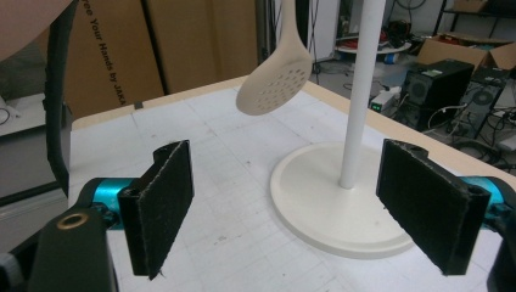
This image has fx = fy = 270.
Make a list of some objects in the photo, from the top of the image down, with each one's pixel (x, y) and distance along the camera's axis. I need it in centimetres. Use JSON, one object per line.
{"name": "brown cardboard box", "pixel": [198, 43], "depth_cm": 194.6}
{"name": "brown cardboard box", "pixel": [433, 50], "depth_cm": 251.1}
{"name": "brown cardboard box", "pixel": [112, 63], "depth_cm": 171.0}
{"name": "beige slotted spoon", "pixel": [286, 71], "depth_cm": 25.5}
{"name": "black computer case", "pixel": [431, 94], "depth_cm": 156.1}
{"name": "white round-base stand", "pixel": [307, 194], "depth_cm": 35.2}

